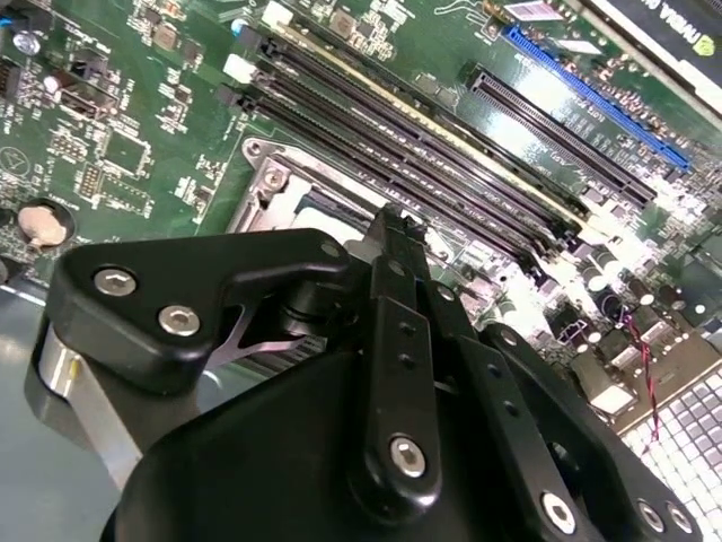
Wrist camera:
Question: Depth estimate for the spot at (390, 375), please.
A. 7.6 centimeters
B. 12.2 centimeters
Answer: A. 7.6 centimeters

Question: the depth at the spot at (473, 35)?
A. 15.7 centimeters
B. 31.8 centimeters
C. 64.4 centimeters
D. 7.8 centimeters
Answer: A. 15.7 centimeters

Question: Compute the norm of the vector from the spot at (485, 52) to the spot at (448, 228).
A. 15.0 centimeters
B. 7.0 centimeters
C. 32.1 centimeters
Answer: B. 7.0 centimeters

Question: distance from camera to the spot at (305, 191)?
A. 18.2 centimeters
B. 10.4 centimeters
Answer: A. 18.2 centimeters

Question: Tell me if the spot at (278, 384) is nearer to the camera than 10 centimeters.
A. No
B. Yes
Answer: B. Yes

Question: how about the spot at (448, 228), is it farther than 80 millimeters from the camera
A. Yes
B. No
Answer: A. Yes

